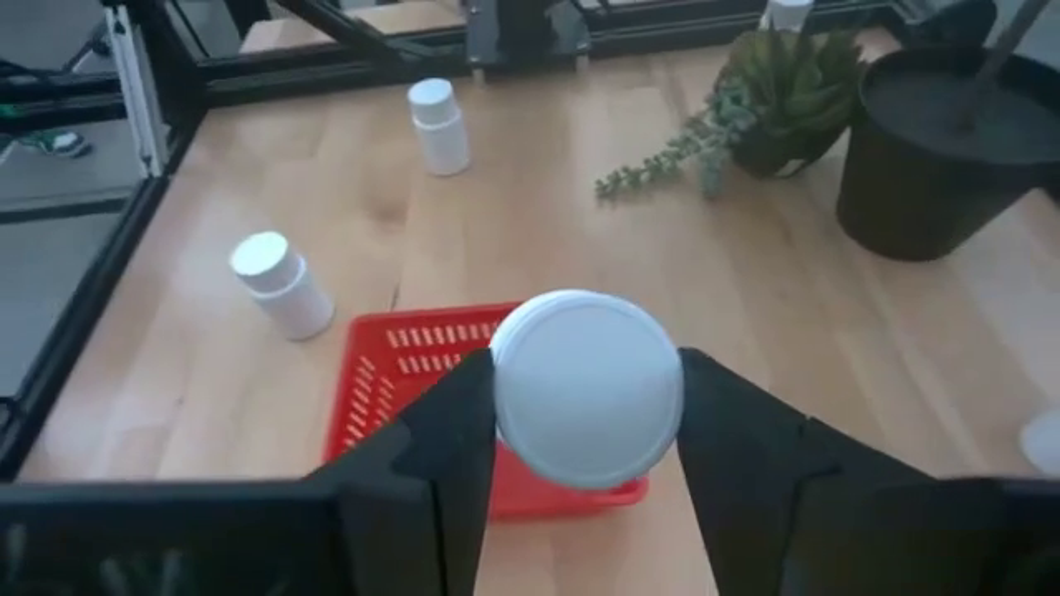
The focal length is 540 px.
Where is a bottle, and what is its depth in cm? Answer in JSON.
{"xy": [433, 100], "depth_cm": 41.9}
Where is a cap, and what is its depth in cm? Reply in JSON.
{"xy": [587, 361], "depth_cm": 10.0}
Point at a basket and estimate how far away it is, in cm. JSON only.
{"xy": [409, 345], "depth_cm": 32.1}
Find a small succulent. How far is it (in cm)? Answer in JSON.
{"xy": [785, 88], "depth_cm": 35.8}
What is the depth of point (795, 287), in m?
0.363
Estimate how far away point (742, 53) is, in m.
0.385
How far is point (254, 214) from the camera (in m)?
0.463
